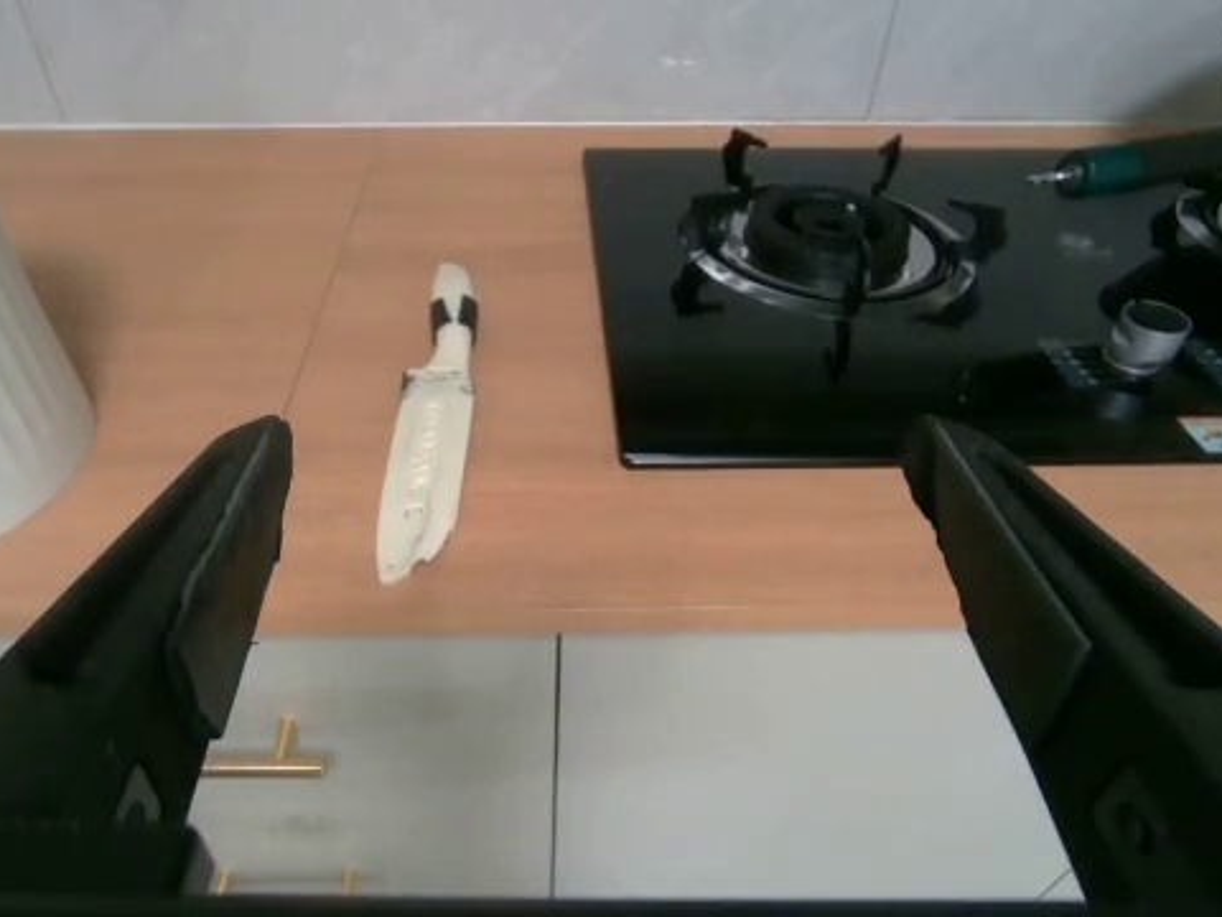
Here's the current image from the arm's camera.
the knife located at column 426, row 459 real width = 37mm
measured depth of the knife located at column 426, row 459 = 416mm
